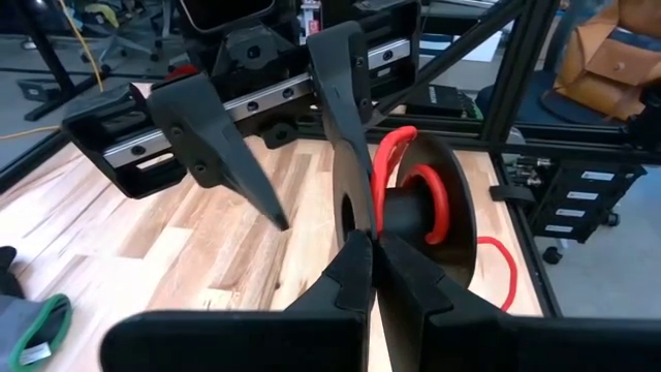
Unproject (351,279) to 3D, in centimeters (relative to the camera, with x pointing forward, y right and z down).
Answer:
(7.0, 0.4, 1.9)

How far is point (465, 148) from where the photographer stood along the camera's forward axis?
0.551 metres

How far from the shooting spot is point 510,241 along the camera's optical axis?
16.13 inches

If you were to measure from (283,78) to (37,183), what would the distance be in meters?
0.535

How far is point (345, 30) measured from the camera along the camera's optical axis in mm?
157

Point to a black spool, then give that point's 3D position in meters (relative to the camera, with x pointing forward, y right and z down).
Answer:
[453, 223], at (0.119, 0.043, 0.012)

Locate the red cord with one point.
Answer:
[439, 200]

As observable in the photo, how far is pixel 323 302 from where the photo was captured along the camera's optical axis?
6.1cm

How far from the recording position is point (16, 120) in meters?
2.254

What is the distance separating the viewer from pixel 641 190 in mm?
1586

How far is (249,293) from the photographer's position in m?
0.360

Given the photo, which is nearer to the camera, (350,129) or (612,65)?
(350,129)

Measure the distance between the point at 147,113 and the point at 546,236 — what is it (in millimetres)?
691

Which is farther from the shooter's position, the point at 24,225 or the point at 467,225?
the point at 24,225

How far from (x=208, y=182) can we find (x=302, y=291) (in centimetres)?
22.2

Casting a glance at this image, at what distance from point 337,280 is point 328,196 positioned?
403mm

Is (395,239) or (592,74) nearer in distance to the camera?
(395,239)

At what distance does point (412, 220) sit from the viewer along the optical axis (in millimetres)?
127

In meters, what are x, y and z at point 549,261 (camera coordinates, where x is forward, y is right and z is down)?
(1.266, 0.827, 0.278)
